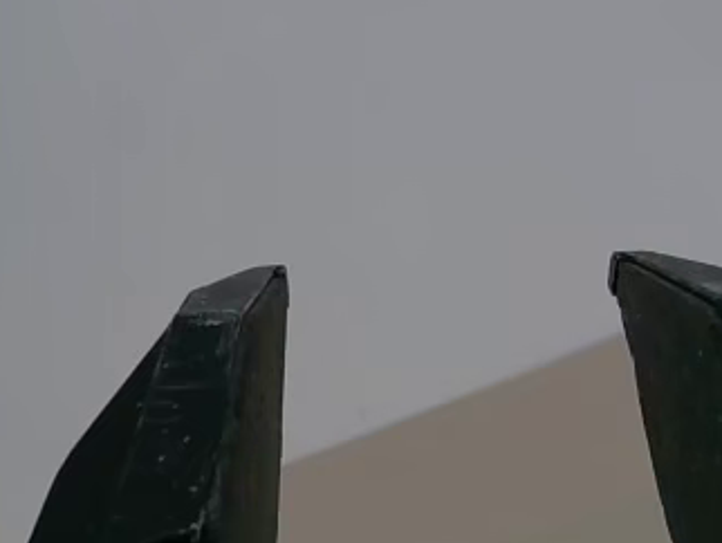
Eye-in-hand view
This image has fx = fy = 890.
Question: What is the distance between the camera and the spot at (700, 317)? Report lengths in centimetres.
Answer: 8.1 centimetres

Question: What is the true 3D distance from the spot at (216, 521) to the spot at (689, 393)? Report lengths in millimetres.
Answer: 46 millimetres

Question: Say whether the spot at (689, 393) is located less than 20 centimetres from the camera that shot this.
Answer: yes

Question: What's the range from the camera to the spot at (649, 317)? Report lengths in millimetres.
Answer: 96 millimetres

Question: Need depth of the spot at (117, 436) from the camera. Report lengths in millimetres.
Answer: 68 millimetres

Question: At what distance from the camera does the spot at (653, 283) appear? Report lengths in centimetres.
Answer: 9.4 centimetres

